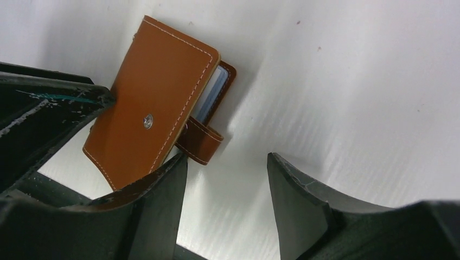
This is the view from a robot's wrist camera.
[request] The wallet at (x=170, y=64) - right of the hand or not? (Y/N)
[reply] N
